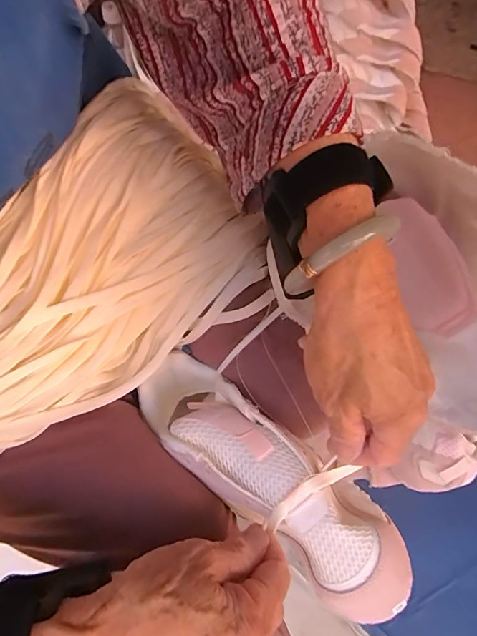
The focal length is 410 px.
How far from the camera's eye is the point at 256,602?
201mm

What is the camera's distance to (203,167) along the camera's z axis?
33.0cm

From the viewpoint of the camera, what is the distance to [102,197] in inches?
11.38

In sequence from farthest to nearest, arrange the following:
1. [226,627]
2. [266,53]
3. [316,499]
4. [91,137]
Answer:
[91,137], [316,499], [266,53], [226,627]

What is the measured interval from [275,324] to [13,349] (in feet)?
0.58

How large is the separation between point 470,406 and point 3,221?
317 mm

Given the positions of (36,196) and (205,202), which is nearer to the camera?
(36,196)

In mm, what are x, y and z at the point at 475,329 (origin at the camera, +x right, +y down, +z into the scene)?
(154, 8, 271)

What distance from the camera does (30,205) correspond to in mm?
275

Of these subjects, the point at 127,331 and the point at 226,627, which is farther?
the point at 127,331

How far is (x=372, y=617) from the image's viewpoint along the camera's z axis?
0.812 ft

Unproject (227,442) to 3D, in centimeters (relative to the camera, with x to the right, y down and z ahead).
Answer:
(-0.8, 8.6, 28.1)

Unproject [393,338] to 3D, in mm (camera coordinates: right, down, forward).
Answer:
(77, 10, 206)

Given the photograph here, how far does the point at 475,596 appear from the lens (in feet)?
1.89

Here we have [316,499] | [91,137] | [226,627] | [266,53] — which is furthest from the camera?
[91,137]

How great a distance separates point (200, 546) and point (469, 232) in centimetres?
25.5

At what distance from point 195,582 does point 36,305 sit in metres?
0.19

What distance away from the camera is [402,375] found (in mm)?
210

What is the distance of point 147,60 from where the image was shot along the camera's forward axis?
26.4cm

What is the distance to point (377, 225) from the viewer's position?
7.95 inches

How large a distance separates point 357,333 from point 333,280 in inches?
1.13

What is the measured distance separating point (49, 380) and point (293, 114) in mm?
213
